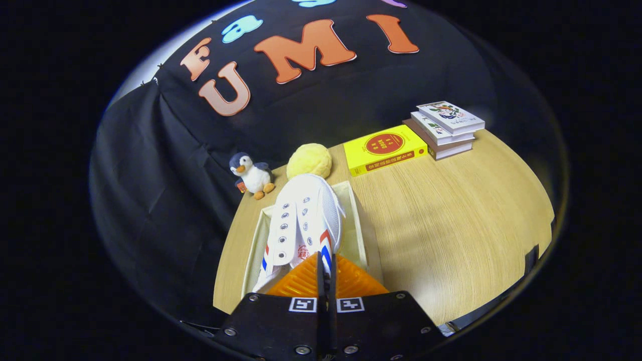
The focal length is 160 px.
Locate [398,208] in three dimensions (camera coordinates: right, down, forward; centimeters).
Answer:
(17.5, 6.1, 37.1)

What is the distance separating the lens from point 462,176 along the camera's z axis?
0.33 metres

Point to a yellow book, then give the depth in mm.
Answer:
[383, 148], 507 mm

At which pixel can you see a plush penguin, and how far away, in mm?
(252, 176), 627 mm

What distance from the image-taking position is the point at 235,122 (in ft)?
2.37

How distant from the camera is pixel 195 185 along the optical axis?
2.704 ft

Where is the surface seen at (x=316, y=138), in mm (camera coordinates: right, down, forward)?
(-52, -281, 797)

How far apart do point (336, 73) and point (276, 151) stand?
0.57 m

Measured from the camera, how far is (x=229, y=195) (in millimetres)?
991

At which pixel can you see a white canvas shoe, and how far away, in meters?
[305,216], 0.165 meters

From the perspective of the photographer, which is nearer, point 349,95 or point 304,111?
point 349,95

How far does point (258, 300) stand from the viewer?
6.1 cm

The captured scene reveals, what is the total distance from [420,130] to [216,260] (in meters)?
1.35

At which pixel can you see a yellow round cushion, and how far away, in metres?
(309, 160), 0.511 metres

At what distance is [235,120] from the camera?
0.72 meters

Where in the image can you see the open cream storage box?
(357, 221)

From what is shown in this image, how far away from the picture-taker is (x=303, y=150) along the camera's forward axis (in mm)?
544

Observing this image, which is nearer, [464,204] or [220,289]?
[464,204]

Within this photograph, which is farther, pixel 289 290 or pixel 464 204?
pixel 464 204

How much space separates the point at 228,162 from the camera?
925mm

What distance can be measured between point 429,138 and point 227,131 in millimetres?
975

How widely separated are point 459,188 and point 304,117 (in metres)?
0.70

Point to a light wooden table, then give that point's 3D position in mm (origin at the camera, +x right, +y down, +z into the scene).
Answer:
(452, 225), at (267, 95, 266)
